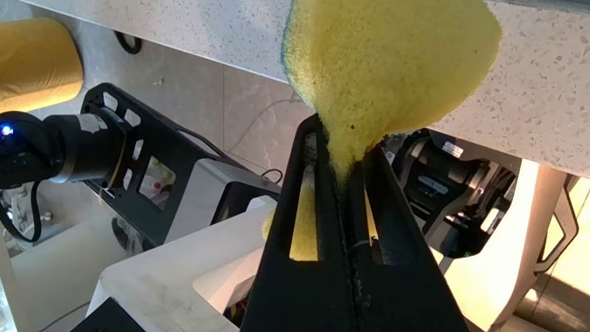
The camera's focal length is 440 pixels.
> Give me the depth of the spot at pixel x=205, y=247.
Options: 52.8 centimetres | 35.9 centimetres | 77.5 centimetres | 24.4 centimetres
35.9 centimetres
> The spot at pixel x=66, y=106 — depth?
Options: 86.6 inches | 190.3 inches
86.6 inches
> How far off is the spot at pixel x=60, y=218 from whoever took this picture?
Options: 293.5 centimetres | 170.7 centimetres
293.5 centimetres
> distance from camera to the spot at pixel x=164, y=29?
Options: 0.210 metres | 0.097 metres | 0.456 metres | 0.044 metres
0.456 metres
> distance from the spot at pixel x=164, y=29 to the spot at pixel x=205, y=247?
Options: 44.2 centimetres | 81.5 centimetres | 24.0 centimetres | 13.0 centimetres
24.0 centimetres
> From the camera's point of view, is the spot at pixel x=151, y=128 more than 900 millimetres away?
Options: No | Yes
No
